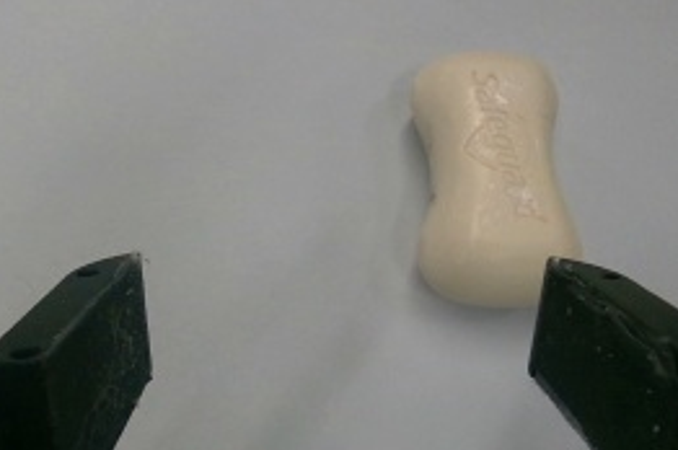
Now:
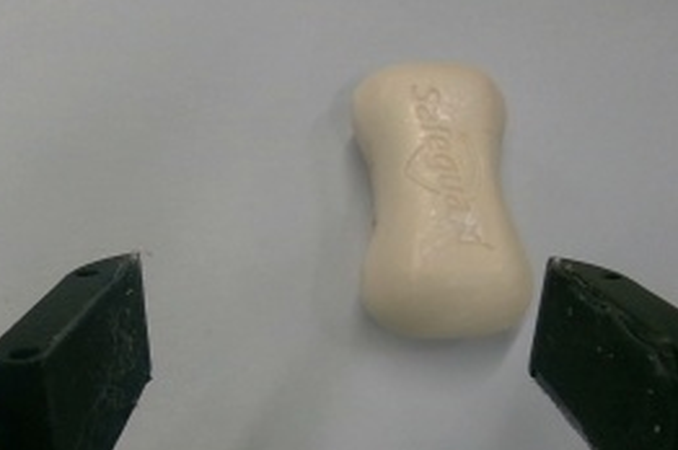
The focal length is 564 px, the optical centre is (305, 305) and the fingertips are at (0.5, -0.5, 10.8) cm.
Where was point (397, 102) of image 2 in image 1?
[457, 85]
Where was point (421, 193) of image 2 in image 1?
[479, 168]
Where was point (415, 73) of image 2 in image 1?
[475, 61]
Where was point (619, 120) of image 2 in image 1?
[662, 116]
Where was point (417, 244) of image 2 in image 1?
[477, 215]
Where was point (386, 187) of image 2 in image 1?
[445, 164]
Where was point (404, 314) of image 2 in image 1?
[462, 279]
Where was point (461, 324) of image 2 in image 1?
[516, 291]
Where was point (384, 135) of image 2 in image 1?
[444, 117]
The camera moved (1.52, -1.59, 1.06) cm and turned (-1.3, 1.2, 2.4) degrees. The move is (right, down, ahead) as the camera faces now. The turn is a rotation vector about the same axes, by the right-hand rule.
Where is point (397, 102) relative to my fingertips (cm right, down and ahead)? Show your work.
Same point in image 1: (457, 85)
Lens distortion: small
Without the rotation = (457, 85) rotated by (1.3, -1.2, -2.4) degrees = (436, 65)
Shift in x = 436 - 397 = 39 px
Pixels from centre = 436 - 305 = 131 px
Depth = (focal length × move right - pixels from centre × move ahead) / shift = (564 × 1.52 - 131 × 1.06) / 39 = (857.28 - 138.86) / 39 = 718.42 / 39 = 18.4 cm
Right of the camera = (x - centre x) × depth / focal length = (397 - 305) × 18.4 / 564 = 3.0 cm
Down from the camera = (y - centre y) × depth / focal length = (102 - 305) × 18.4 / 564 = -6.6 cm
From the fingertips = (right, down, depth) - fingertips = (3.0, -6.6, 18.4) - (0.5, -0.5, 10.8) = (2.5, -6.1, 7.6) cm
Between the fingers? no
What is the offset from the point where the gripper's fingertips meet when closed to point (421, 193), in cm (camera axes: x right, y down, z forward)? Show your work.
Same point in image 1: (479, 168)
Lens distortion: small
Without the rotation = (479, 168) rotated by (1.3, -1.2, -2.4) degrees = (461, 148)
Shift in y = 148 - 193 = -45 px
Pixels from centre = 148 - 305 = -157 px
Depth = (focal length × move down - pixels from centre × move ahead) / shift = (564 × (-1.59) - (-157) × 1.06) / (-45) = (-896.76 - (-166.42)) / (-45) = -730.34 / (-45) = 16.2 cm
Right of the camera = (x - centre x) × depth / focal length = (421 - 305) × 16.2 / 564 = 3.3 cm
Down from the camera = (y - centre y) × depth / focal length = (193 - 305) × 16.2 / 564 = -3.2 cm
From the fingertips = (right, down, depth) - fingertips = (3.3, -3.2, 16.2) - (0.5, -0.5, 10.8) = (2.8, -2.7, 5.4) cm
Between the fingers? no
